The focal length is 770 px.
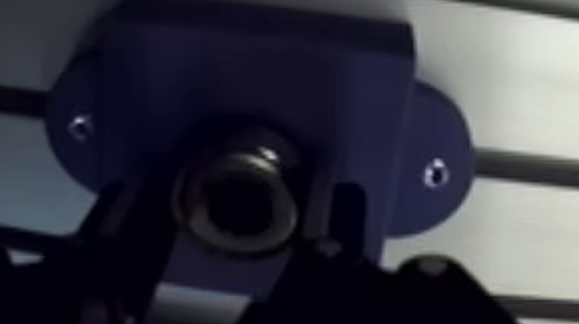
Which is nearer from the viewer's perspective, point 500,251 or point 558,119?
point 558,119

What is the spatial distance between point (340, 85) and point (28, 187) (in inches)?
4.33

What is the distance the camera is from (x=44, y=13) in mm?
202

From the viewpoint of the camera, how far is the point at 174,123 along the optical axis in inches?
7.29

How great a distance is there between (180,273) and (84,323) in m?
0.085

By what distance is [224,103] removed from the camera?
18.2 cm

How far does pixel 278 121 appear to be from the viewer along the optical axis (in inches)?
7.19

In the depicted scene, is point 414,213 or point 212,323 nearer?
point 414,213

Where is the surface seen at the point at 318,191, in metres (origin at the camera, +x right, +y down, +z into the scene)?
(0.007, 0.007, 0.178)

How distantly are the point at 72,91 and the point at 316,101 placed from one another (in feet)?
0.224

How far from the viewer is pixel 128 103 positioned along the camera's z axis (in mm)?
185

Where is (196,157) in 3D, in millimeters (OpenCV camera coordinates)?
(-22, -1, 178)

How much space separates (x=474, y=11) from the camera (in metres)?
0.189

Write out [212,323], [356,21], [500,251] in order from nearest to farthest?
[356,21] → [500,251] → [212,323]

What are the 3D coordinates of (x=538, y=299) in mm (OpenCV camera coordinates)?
(80, 45, 237)

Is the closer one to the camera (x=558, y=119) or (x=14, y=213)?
(x=558, y=119)

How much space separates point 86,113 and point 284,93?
59mm

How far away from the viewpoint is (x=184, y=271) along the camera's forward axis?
20.3cm

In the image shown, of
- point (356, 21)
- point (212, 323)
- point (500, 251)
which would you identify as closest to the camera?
point (356, 21)

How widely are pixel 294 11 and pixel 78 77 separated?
0.198 ft

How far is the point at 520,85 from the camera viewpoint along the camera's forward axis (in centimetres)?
19.7

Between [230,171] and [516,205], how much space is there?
89 millimetres

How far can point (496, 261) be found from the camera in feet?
0.738
